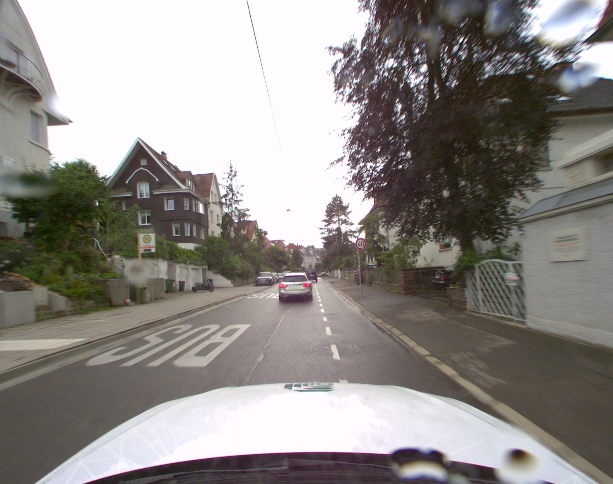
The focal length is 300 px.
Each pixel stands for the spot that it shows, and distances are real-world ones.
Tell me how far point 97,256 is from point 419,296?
14.9m

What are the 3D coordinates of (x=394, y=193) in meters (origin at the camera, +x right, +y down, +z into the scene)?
(2.56, -1.34, 8.93)

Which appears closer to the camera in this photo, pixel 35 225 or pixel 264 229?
pixel 35 225

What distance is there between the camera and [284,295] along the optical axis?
48.1ft

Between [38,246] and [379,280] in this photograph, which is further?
[379,280]

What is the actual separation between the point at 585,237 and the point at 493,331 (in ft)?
7.21

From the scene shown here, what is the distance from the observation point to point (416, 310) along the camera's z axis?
9.04 meters

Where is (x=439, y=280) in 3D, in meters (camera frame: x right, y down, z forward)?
(5.27, 1.53, 11.90)

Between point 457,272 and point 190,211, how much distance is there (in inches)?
1324

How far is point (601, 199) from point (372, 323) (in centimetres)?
522

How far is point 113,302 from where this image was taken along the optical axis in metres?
12.8

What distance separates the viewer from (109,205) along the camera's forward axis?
1593cm

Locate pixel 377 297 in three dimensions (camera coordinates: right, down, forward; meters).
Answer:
(3.19, 2.48, 13.46)

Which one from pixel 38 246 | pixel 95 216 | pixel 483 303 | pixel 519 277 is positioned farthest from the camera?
pixel 95 216

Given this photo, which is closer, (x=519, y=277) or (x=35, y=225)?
(x=519, y=277)

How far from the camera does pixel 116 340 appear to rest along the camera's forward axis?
6.59 metres

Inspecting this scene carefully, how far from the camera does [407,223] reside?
9996 millimetres

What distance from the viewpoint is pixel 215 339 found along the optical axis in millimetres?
6686

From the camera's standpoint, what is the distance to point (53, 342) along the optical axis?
5830mm

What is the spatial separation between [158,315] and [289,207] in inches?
918

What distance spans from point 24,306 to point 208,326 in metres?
5.93

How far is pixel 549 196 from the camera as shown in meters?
5.59

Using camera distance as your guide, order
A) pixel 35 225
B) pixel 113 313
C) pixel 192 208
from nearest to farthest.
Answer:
1. pixel 113 313
2. pixel 35 225
3. pixel 192 208
